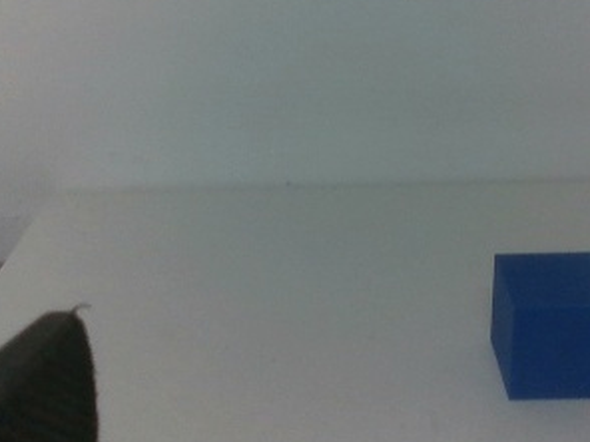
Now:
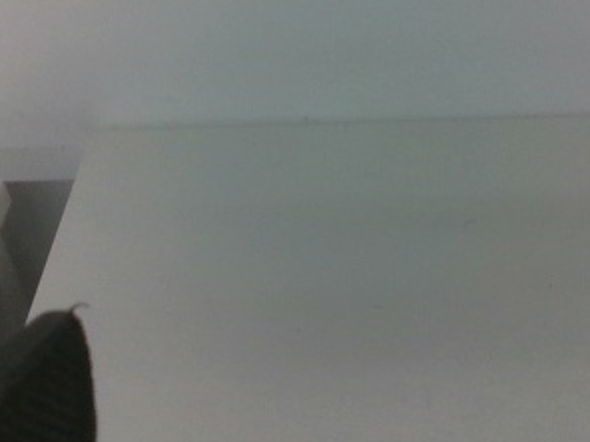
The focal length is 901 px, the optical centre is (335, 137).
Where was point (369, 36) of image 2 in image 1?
[358, 83]
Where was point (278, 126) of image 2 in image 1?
[256, 191]
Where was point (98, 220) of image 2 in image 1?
[44, 267]
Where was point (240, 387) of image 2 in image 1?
[197, 418]
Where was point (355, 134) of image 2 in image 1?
[342, 196]
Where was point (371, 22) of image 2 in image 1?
[360, 66]
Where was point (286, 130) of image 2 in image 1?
[265, 193]
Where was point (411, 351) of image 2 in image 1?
[410, 381]
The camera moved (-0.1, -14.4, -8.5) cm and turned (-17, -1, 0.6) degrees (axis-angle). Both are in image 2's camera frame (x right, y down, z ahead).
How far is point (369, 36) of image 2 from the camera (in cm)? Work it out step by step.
In image 1: (358, 83)
Lens distortion: small
With the camera's turn undone = (358, 83) rotated by (17, 1, -0.6) degrees = (374, -199)
Disparity in y = -199 - 36 = -235 px
Pixels from centre = -199 - 137 = -336 px
Depth = (focal length * move down - pixels from centre * move ahead) / disparity = (901 * (-14.4) - (-336) * (-8.5)) / (-235) = (-12974.4 - 2856) / (-235) = -15830.4 / (-235) = 67.4 cm
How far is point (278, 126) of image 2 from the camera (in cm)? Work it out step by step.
In image 1: (256, 191)
Lens distortion: small
With the camera's turn undone = (256, 191) rotated by (17, 1, -0.6) degrees = (269, -80)
Disparity in y = -80 - 126 = -206 px
Pixels from centre = -80 - 137 = -217 px
Depth = (focal length * move down - pixels from centre * move ahead) / disparity = (901 * (-14.4) - (-217) * (-8.5)) / (-206) = (-12974.4 - 1844.5) / (-206) = -14818.9 / (-206) = 71.9 cm
